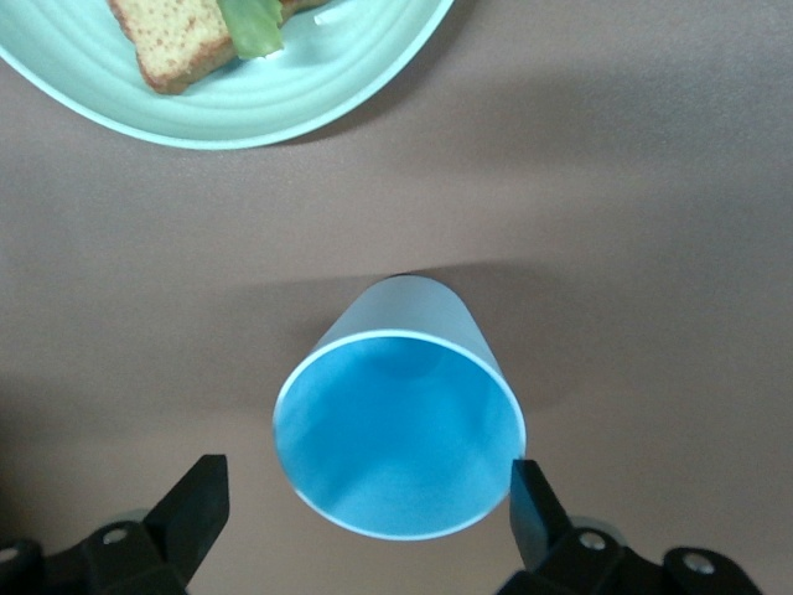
Would the green leaf be to the left of the fingers in this picture? Reply YES or NO.
Answer:
YES
Given that the pale green plate at column 237, row 110 won't move, must the blue cup go left or right to reach it?
Answer:
Left
Image-space vertical direction of the blue cup relative to the green leaf: up or down?
Answer:
Down
Compared to the pale green plate at column 237, row 110, is the blue cup down or up on screen?
Answer:
Down
